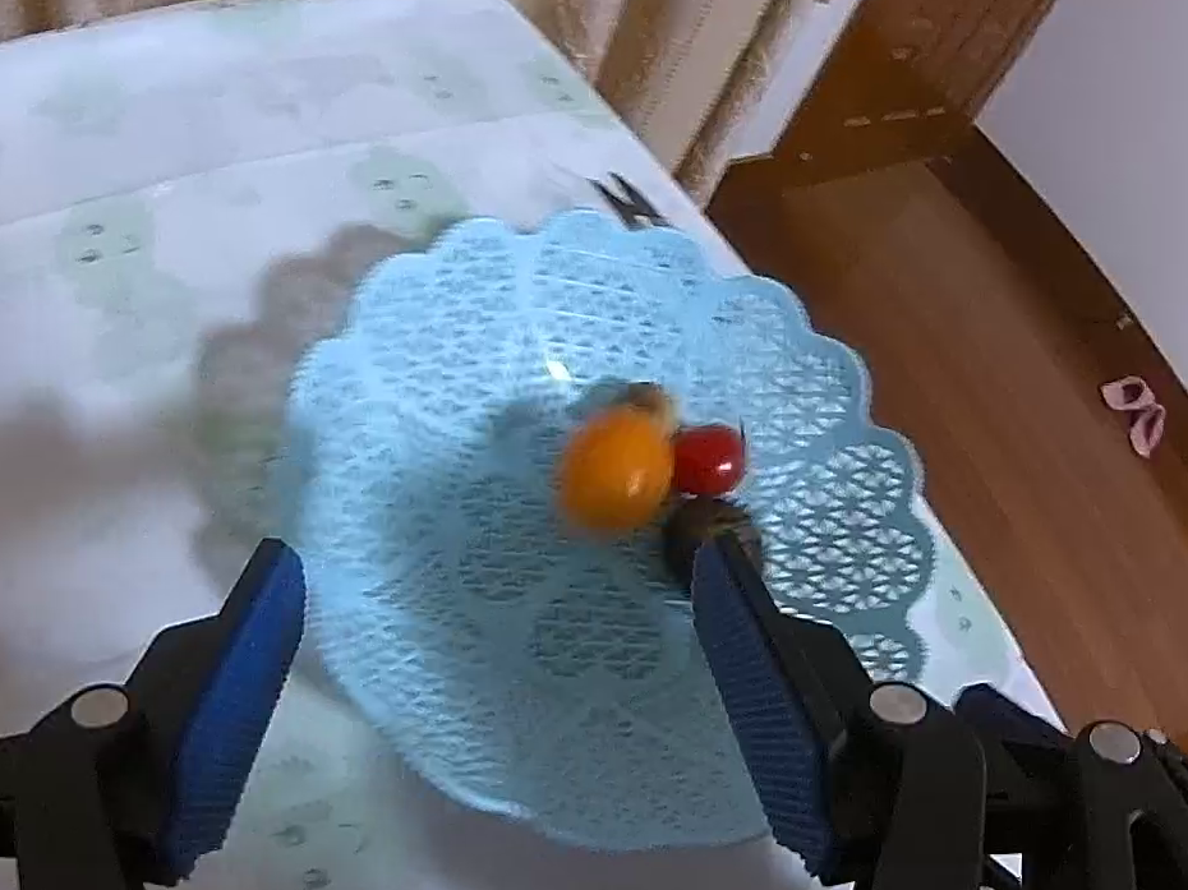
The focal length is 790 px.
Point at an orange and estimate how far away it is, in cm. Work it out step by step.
Position in the image: (616, 465)
Endpoints: (614, 407), (614, 531)
Apparent size = 531 − 407 = 124 px
True size ≈ 4.1 cm
Distance = focal length × true size ÷ apparent size = 790 × 4.1 ÷ 124 = 26.1 cm
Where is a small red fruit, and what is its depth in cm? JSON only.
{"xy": [708, 453], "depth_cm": 27.0}
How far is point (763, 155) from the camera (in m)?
1.530
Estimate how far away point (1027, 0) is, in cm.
154.5
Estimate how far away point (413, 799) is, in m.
0.204
